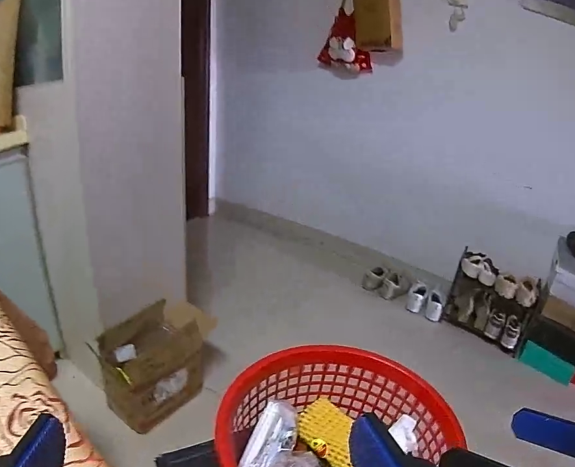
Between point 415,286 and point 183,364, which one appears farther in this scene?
point 415,286

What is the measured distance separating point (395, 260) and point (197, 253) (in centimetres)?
99.6

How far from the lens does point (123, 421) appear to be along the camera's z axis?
0.965 meters

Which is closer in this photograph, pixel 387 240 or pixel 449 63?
pixel 449 63

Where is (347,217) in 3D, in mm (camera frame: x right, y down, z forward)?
(312, -90, 2082)

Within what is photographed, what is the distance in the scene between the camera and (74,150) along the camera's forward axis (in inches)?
30.09

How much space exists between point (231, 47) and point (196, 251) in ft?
3.873

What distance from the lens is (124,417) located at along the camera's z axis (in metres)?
0.950

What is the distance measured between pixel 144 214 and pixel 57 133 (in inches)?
12.04

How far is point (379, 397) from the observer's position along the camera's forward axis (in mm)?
361

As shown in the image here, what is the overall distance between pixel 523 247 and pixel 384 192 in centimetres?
71.5

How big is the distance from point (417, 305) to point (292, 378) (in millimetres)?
1459

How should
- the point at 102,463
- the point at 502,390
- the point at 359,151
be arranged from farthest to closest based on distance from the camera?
the point at 359,151 > the point at 502,390 > the point at 102,463

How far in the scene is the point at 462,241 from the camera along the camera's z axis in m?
1.767

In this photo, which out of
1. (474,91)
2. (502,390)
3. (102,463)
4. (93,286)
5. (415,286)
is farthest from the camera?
(415,286)

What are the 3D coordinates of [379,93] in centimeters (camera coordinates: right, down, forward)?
(44.9, -66.5, 177.7)

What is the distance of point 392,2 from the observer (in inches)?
59.44

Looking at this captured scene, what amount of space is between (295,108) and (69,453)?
2.009 meters

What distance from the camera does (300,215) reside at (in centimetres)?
223.4

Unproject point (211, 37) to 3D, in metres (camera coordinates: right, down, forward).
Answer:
(-0.374, -1.152, 2.108)

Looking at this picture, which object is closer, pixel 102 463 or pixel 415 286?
pixel 102 463

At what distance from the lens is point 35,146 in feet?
2.786

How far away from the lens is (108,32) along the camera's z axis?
72.9 cm
